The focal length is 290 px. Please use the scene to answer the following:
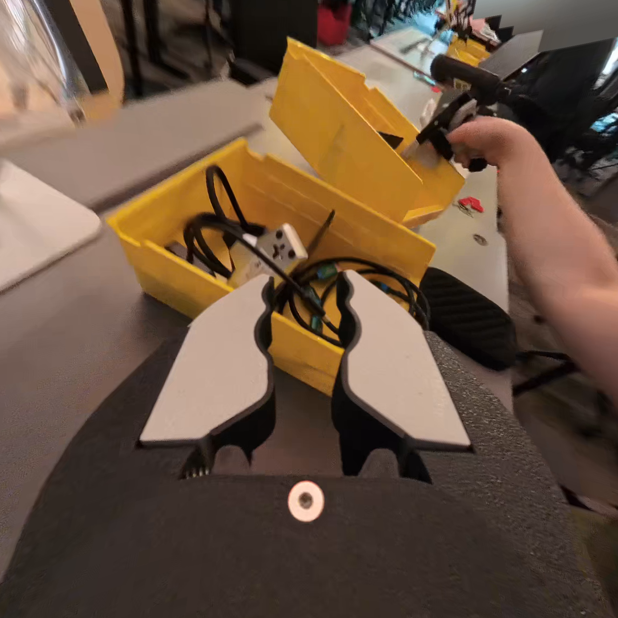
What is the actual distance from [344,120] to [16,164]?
41.3 centimetres

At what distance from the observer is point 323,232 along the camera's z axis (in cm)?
37.9

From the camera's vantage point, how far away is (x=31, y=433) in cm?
22.6

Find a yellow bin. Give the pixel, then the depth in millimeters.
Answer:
[172, 219], 298 millimeters

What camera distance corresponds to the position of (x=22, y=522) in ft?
0.66

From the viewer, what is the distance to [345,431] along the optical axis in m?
0.08

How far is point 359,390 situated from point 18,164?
19.90 inches

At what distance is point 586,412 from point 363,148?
1862 millimetres

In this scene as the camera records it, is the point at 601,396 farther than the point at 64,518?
Yes

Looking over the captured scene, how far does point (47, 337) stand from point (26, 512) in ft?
0.44

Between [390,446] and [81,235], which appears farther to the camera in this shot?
[81,235]

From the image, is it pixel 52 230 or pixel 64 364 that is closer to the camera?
pixel 64 364

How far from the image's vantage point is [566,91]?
1393 mm

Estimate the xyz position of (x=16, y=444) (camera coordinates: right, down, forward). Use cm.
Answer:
(-21.4, 9.8, 22.0)

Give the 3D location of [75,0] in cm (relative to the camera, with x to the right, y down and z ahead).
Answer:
(-18.4, -24.5, 22.0)

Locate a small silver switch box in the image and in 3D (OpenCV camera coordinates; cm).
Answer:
(281, 245), at (-2.3, -5.6, 25.0)

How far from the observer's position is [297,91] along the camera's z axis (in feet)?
1.32

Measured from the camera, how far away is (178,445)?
6.3 centimetres

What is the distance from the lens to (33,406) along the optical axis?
23.4 cm
